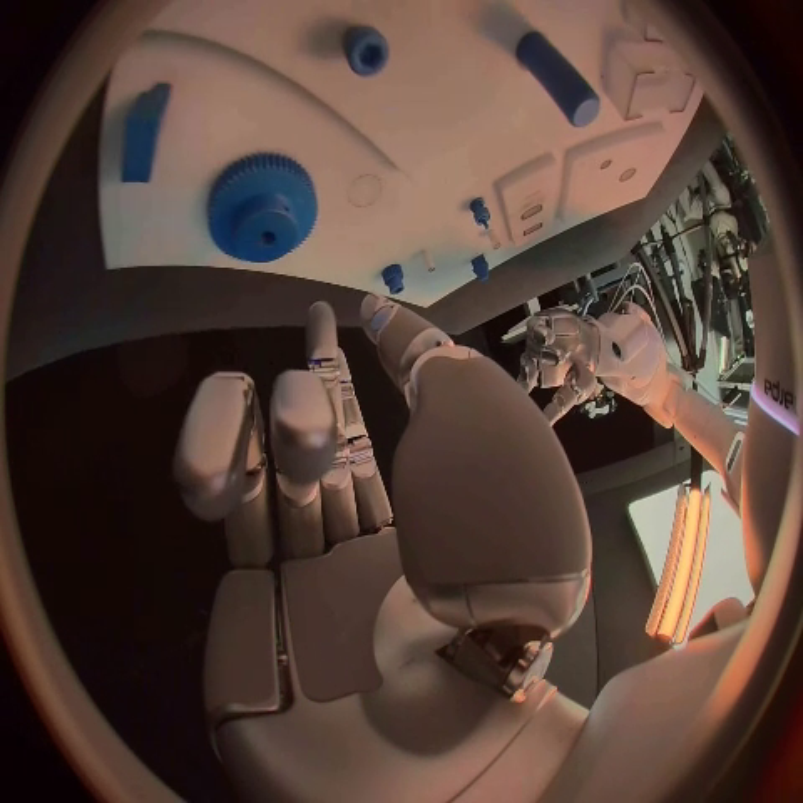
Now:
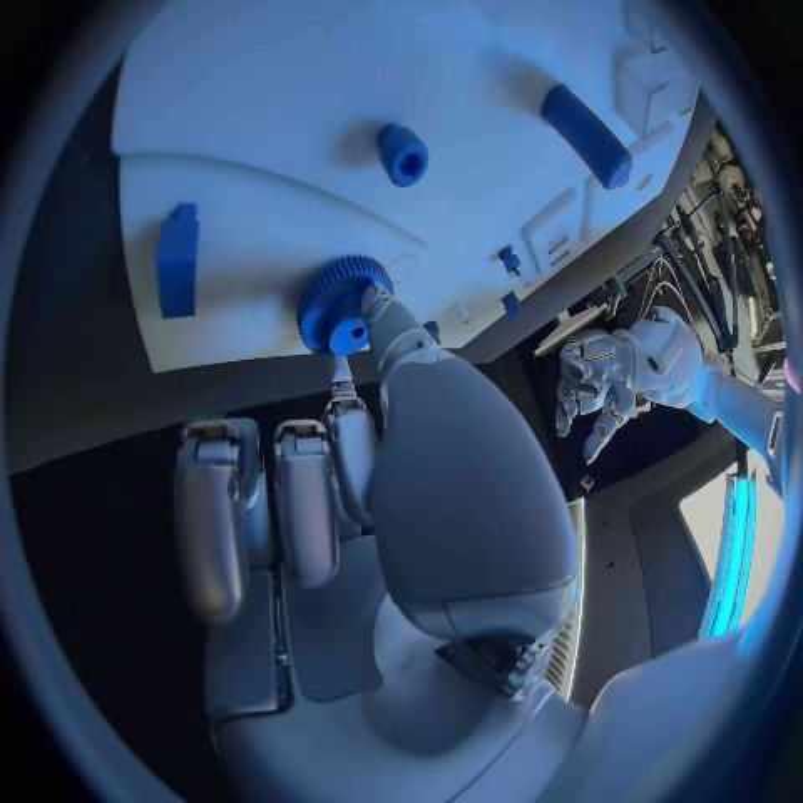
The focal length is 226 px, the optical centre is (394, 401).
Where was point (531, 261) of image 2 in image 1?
[502, 222]
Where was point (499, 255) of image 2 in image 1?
[470, 205]
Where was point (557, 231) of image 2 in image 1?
[532, 196]
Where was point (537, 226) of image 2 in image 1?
[511, 182]
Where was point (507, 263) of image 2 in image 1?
[477, 214]
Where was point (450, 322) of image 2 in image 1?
[415, 267]
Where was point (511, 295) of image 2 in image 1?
[480, 257]
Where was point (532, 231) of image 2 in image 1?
[505, 186]
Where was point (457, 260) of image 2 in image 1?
[425, 196]
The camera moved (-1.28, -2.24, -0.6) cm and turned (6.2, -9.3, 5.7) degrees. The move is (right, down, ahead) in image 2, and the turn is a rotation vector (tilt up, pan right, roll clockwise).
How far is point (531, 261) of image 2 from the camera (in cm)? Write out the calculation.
Same point in image 1: (502, 222)
Lens distortion: too large to triangulate
Depth by eye ≈ 19.4 cm
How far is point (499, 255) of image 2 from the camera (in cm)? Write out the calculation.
Same point in image 1: (470, 205)
Lens distortion: too large to triangulate
Depth by eye ≈ 16.3 cm
